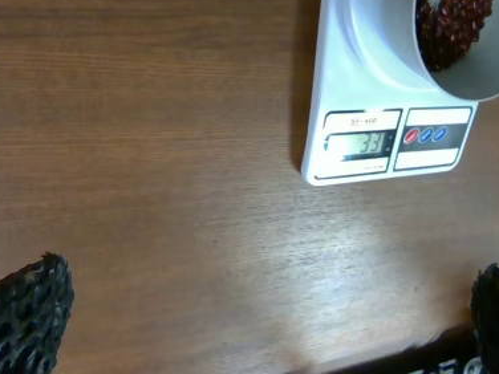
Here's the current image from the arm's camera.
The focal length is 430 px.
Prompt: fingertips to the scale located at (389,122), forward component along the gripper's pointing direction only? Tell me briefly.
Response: Approximately 229 mm.

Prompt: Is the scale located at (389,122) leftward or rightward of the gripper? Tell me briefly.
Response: Right, that's it.

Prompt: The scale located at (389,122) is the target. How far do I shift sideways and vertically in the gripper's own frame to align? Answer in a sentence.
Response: It's 84 mm to the right and 64 mm down in the gripper's frame.

